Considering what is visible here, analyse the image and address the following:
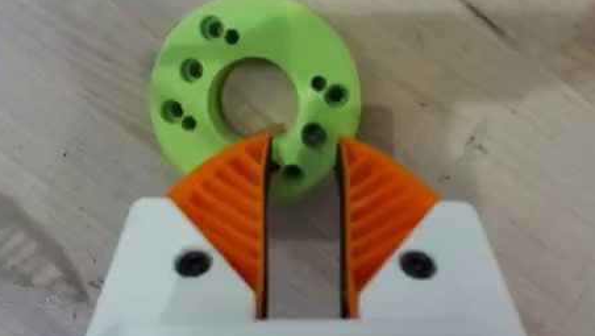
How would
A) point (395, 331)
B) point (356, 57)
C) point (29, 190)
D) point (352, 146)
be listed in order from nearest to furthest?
1. point (395, 331)
2. point (352, 146)
3. point (356, 57)
4. point (29, 190)

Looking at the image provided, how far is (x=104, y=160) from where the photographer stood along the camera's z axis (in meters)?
0.226

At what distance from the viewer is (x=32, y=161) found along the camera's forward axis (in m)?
0.228

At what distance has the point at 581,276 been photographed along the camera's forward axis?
22.6cm

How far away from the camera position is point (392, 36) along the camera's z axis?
20.7cm

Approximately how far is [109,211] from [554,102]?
20.9 cm

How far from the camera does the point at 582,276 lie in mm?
226

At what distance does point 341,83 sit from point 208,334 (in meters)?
0.116

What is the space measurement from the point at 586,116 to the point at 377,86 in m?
0.092

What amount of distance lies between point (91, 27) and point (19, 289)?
0.447ft

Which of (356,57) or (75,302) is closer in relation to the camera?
(356,57)

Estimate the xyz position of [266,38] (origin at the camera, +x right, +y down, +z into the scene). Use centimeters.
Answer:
(-1.3, -5.5, 20.2)

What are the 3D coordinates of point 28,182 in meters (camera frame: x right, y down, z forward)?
(-0.129, 0.007, 0.230)

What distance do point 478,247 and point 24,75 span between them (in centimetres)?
20.6

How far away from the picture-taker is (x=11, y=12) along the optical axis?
0.700 ft

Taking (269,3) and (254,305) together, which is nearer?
(254,305)

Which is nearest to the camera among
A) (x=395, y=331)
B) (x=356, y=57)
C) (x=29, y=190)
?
(x=395, y=331)

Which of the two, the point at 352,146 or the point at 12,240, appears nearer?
the point at 352,146

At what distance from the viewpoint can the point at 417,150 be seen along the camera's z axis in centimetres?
21.7

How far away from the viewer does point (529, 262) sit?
0.226 metres

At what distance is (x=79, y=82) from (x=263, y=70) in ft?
0.281

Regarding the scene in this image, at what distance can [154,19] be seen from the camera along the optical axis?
8.30 inches

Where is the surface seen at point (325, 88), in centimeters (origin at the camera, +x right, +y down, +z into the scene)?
(1.1, -3.2, 19.5)
